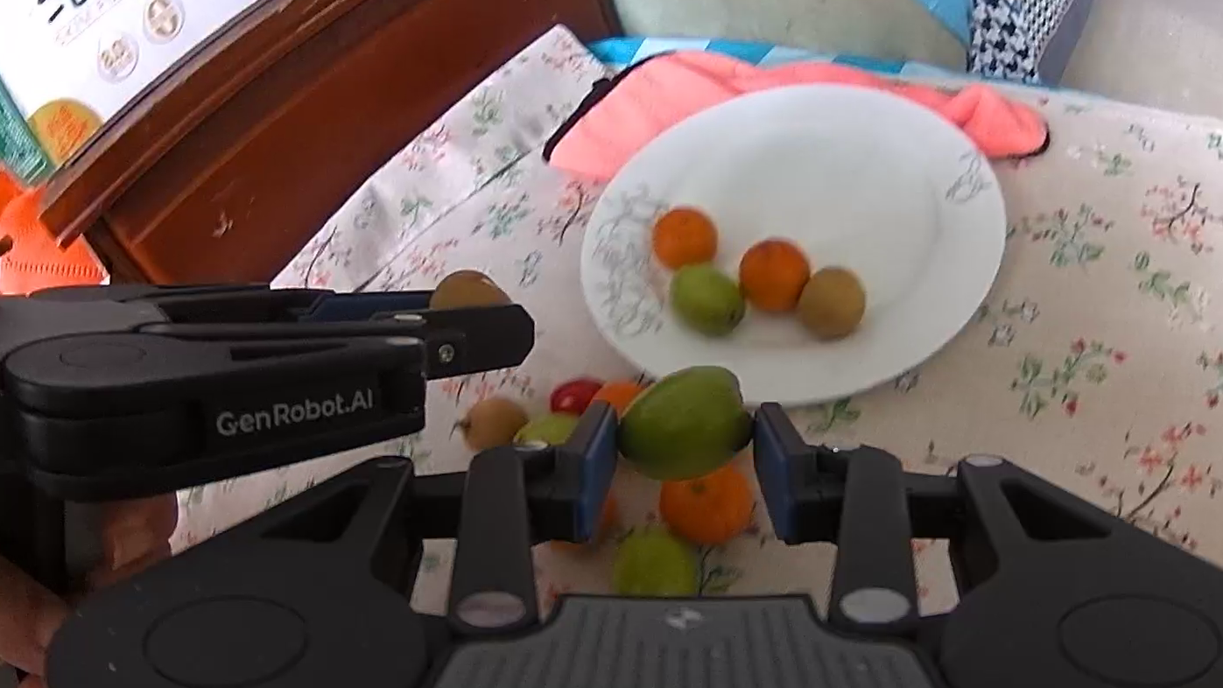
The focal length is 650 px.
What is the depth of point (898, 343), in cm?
24.6
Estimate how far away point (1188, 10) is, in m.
0.972
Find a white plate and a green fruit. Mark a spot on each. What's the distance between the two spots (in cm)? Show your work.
White plate: at (863, 179), depth ≈ 32.1 cm
Green fruit: at (688, 424), depth ≈ 13.3 cm
Gap in the image plane ≈ 11.9 cm
Depth gap = 32.1 − 13.3 = 18.8 cm
Total distance = √(gap in the image plane² + depth gap²) = √(11.9² + 18.8²) = 22.2 cm
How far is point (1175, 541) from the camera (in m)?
0.166
